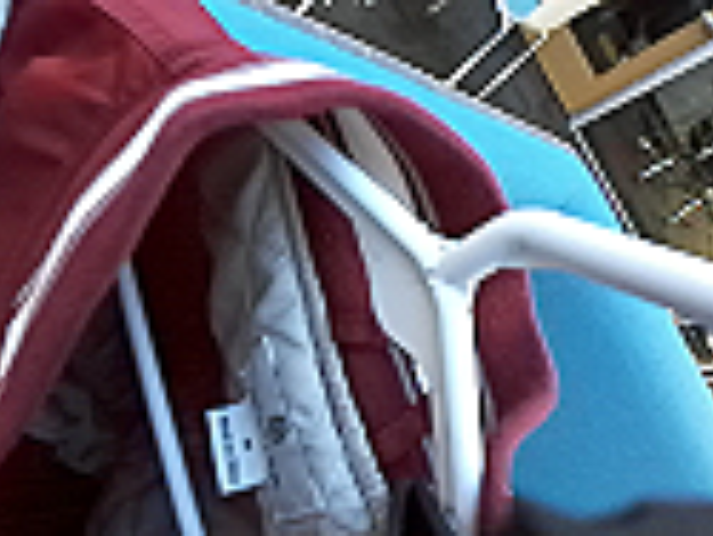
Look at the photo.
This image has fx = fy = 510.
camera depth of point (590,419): 73.3 cm
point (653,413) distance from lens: 70.4 cm
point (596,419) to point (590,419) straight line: 0.7 cm
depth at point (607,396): 71.9 cm
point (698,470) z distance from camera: 69.8 cm
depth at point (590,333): 71.4 cm
